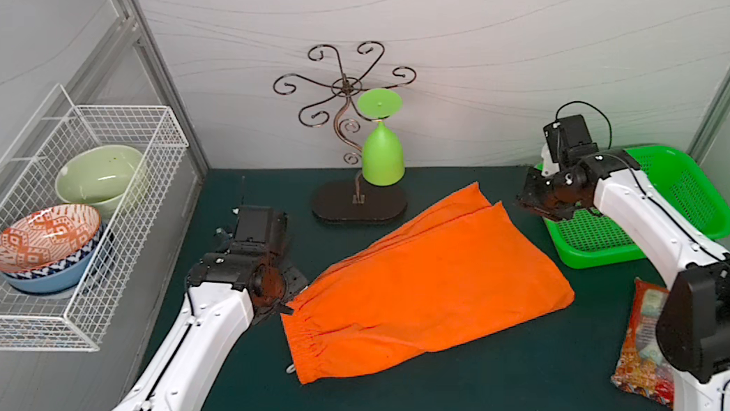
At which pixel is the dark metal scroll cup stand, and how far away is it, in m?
(359, 201), 1.150 m
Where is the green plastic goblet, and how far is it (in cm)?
(383, 163), 94.0 cm
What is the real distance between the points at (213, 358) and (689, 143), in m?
1.15
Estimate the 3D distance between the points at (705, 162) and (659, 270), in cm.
76.6
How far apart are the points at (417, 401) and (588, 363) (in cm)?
31.8
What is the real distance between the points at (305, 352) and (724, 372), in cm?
63.1
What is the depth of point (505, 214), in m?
1.12
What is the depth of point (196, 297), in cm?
54.3
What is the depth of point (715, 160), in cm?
120.3
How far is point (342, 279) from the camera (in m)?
0.97
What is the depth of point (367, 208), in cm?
114.4
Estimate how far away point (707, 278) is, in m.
0.56
